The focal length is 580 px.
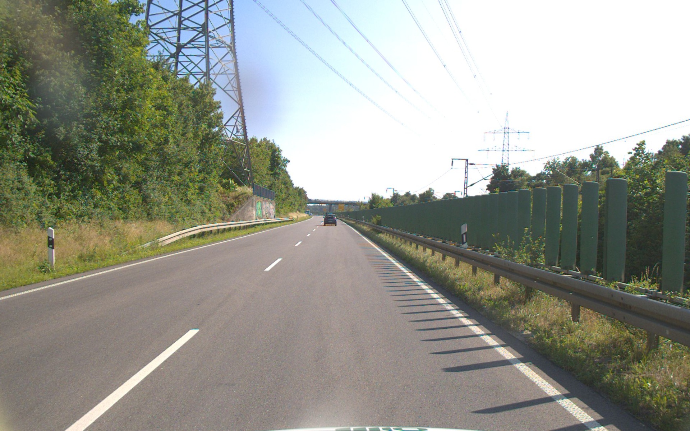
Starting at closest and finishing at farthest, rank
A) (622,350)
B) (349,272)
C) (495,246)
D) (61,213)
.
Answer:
1. (622,350)
2. (495,246)
3. (349,272)
4. (61,213)

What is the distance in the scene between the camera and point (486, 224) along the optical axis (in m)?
13.1

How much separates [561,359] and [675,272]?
1447mm

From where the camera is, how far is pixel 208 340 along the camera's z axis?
7.05 meters

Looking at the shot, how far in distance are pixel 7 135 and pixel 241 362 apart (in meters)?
16.9

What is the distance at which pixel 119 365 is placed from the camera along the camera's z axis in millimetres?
5798

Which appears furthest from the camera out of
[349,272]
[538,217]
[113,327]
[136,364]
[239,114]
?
[239,114]

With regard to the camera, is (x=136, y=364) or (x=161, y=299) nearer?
(x=136, y=364)

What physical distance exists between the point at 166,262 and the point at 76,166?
326 inches

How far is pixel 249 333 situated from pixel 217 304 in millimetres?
2409

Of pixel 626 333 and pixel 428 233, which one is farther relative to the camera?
pixel 428 233

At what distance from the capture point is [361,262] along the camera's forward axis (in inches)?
739

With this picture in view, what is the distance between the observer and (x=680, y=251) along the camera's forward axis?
5.82 meters

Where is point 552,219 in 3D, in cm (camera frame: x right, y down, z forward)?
(317, 12, 911)

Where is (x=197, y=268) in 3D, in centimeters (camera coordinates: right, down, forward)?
(-409, 145, 1554)

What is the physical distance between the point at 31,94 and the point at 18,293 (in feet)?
41.1

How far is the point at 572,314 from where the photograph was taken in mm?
8288

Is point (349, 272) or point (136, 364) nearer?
point (136, 364)

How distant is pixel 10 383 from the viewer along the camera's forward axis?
16.7 ft

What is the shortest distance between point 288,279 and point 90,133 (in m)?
13.1

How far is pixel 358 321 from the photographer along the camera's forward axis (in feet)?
27.7

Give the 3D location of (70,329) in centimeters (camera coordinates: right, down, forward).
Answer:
(-365, 146, 758)

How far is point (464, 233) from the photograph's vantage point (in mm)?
13822
